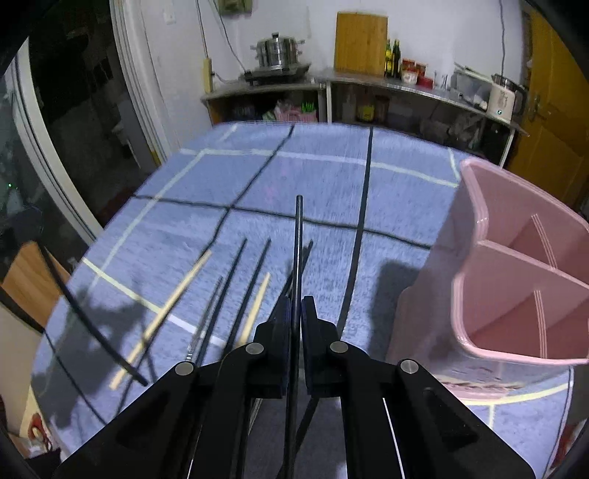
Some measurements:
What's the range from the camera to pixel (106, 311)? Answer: 0.202 metres
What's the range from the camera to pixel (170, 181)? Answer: 0.360 metres
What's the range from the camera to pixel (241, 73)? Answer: 1.248 metres
